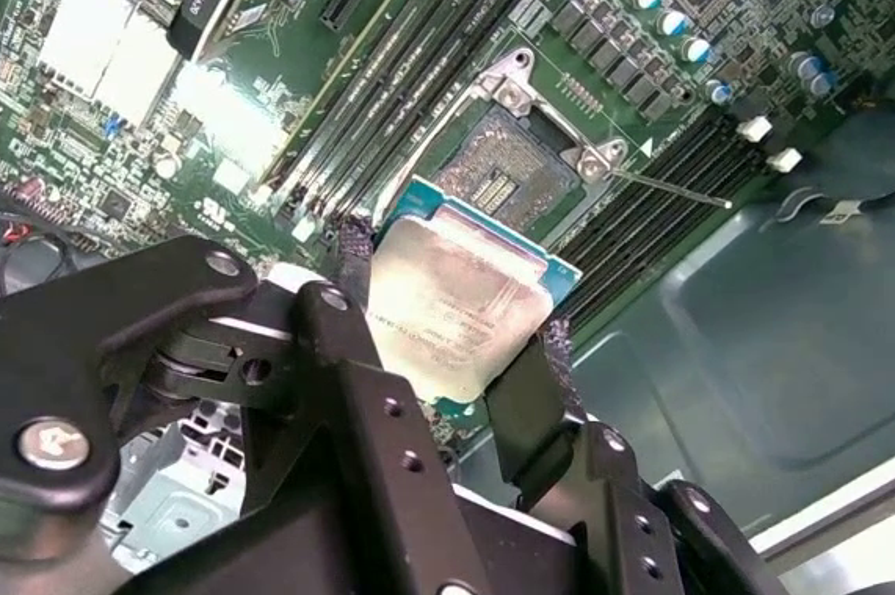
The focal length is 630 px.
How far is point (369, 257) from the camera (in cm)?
13.3
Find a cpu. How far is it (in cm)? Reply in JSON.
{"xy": [474, 326], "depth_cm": 14.6}
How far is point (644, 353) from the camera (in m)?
0.280
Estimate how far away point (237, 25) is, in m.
0.191
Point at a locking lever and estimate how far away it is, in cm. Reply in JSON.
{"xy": [671, 187], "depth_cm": 26.9}
